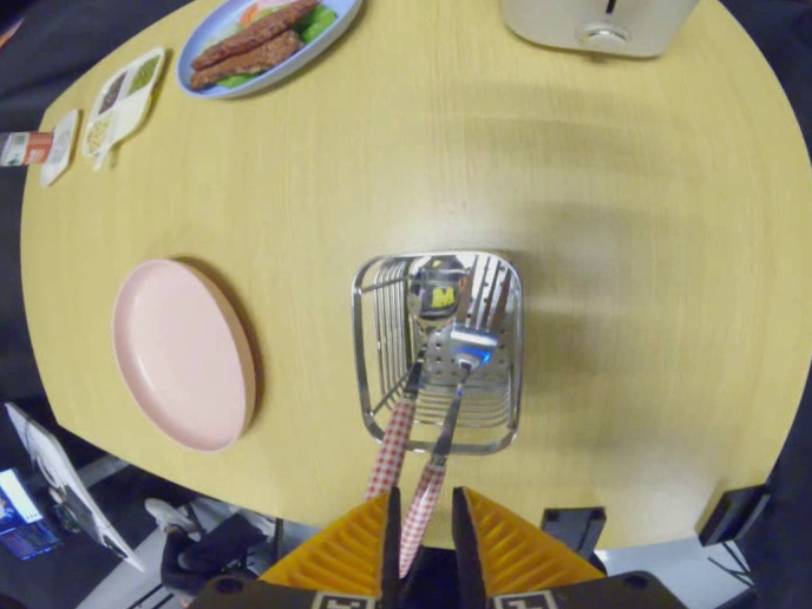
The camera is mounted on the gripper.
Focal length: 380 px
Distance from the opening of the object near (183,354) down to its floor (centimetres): 2.2
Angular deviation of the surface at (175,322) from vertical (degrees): 86
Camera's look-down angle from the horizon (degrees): 72
